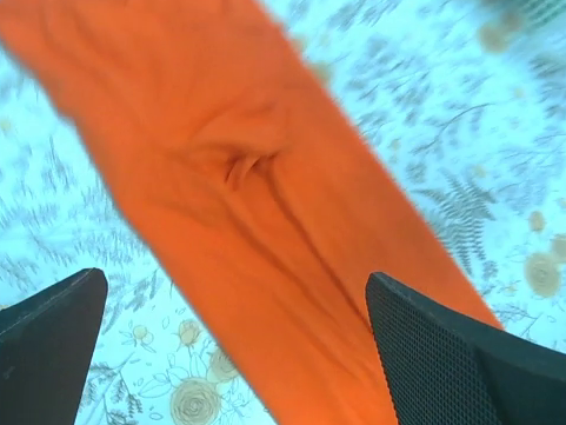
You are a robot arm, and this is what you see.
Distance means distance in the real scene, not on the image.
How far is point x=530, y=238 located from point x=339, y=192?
215 millimetres
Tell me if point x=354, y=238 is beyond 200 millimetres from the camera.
yes
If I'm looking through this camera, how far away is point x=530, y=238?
493 millimetres
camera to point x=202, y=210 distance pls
379 millimetres
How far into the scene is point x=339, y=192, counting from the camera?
428 millimetres
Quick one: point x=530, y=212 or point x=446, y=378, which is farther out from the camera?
point x=530, y=212
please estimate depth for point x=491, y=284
465 millimetres
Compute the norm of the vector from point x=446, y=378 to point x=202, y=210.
302 millimetres
